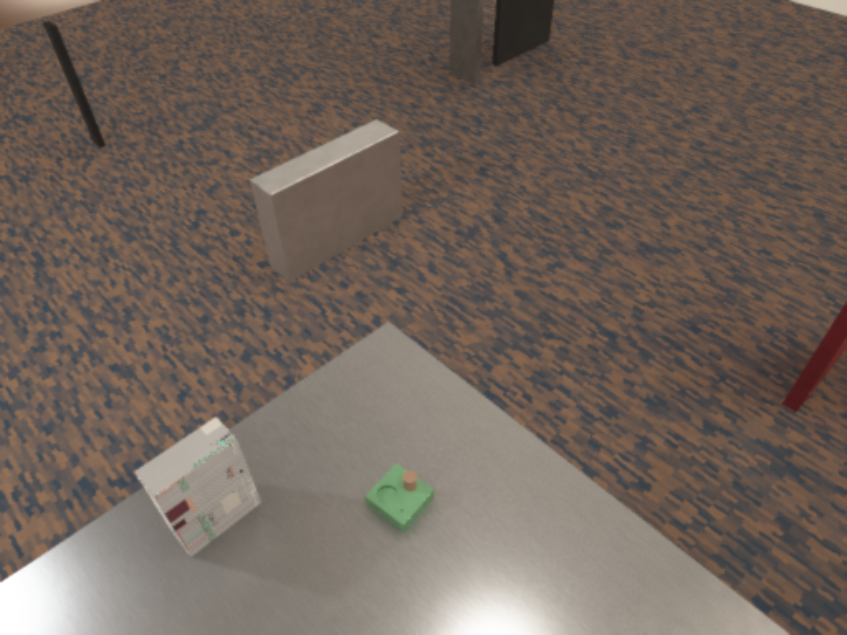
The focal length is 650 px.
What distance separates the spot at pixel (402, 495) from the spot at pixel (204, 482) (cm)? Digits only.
32
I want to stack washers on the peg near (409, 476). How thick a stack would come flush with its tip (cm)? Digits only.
3
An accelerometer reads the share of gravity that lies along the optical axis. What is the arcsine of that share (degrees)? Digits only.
46
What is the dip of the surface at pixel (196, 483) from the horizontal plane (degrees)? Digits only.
90
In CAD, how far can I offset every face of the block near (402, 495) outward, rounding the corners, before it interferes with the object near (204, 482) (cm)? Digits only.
18
